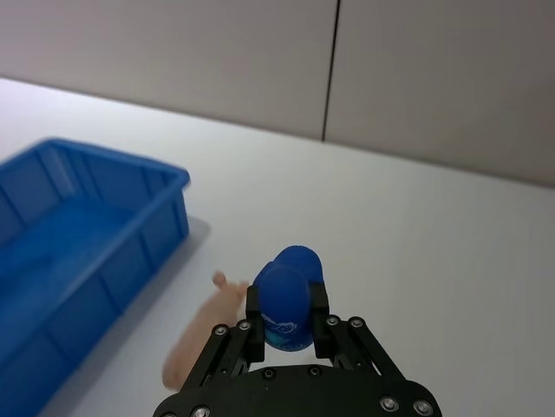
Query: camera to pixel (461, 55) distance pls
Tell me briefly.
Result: About 38 centimetres from the camera.
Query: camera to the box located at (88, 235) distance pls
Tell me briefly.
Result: About 35 centimetres from the camera.
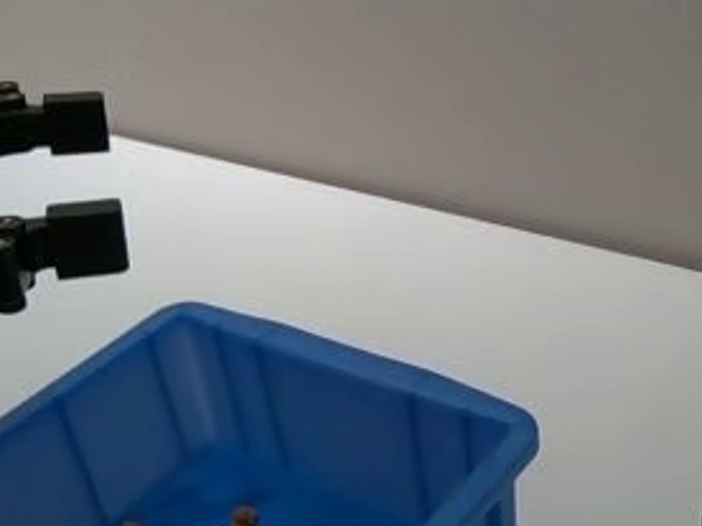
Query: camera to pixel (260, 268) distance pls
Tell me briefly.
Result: About 59 centimetres from the camera.
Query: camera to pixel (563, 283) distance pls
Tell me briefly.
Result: About 53 centimetres from the camera.
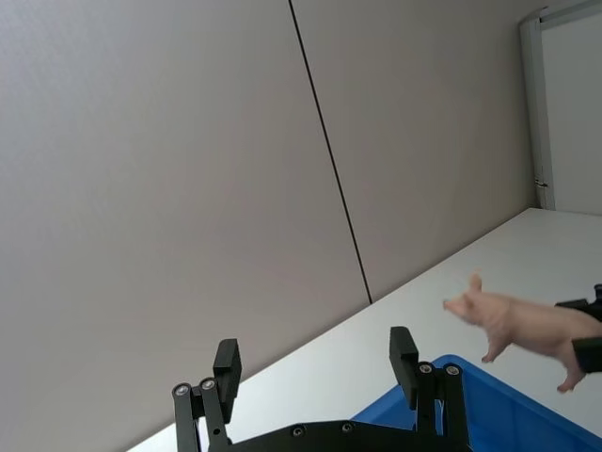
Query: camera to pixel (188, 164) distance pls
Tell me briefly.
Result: About 45 centimetres from the camera.
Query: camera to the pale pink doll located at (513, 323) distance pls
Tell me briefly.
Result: About 23 centimetres from the camera.
